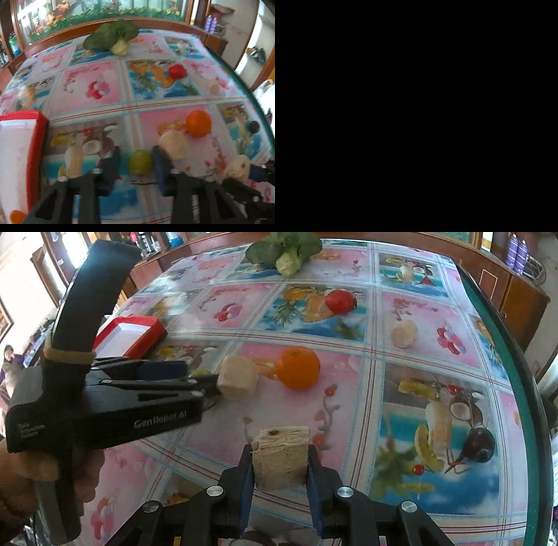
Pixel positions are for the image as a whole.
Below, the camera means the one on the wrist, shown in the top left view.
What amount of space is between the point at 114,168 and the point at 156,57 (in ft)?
0.826

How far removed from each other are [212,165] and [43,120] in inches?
9.17

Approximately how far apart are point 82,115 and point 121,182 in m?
0.102

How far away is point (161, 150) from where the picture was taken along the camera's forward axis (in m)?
0.108

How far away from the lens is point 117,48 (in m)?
0.230

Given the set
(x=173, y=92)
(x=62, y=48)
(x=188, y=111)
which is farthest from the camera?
(x=62, y=48)

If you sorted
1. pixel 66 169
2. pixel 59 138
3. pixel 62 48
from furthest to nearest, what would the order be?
pixel 62 48 > pixel 59 138 > pixel 66 169

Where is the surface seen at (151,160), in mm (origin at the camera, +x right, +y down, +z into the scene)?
(14, 46, 102)

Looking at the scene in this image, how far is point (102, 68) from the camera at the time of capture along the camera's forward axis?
216mm

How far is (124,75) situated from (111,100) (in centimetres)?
6.4

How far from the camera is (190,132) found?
0.428 feet

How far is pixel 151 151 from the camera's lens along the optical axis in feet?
0.411

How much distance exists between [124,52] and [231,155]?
0.284 m

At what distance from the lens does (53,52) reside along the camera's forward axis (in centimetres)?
27.8

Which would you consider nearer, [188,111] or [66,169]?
[66,169]

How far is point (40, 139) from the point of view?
0.347 feet

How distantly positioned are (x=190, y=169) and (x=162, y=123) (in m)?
0.069

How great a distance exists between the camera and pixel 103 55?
25.6 cm

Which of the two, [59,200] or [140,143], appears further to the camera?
[140,143]

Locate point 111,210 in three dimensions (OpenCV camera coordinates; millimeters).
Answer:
(-27, 99, 84)

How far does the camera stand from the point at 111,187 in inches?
2.68

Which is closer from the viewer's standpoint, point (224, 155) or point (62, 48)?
point (224, 155)

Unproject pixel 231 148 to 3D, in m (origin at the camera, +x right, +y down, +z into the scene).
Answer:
(0.146, 0.053, 0.127)
